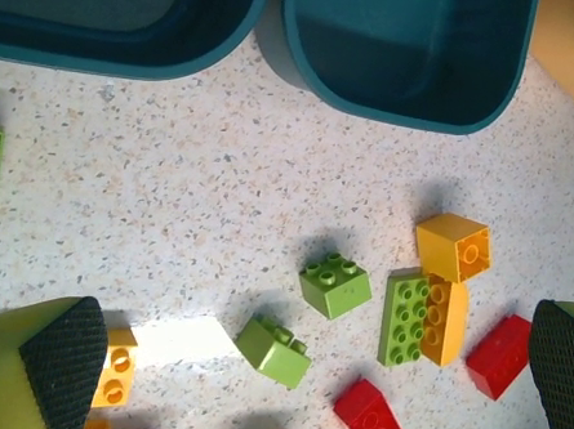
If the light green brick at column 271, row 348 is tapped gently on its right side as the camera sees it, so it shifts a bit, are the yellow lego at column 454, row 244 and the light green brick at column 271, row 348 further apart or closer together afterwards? further apart
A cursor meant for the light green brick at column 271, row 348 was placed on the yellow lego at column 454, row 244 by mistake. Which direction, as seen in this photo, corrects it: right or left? left
